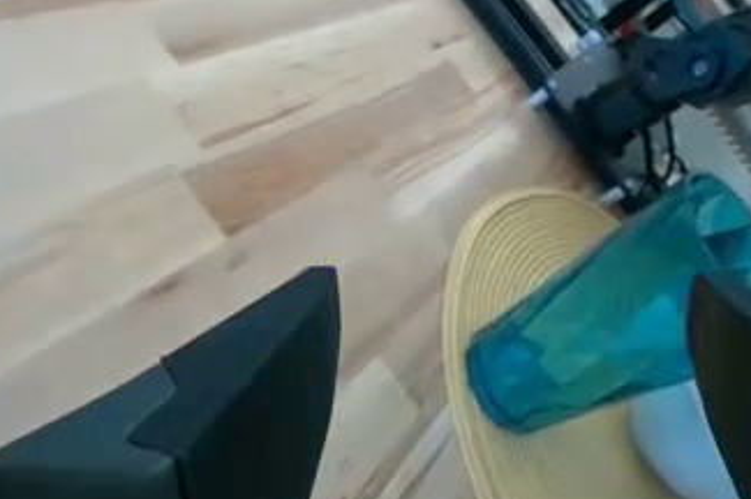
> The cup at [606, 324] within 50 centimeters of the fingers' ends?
Yes.
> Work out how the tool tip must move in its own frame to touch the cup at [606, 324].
5.9 centimeters right; 13.2 centimeters down; 21.6 centimeters forward.
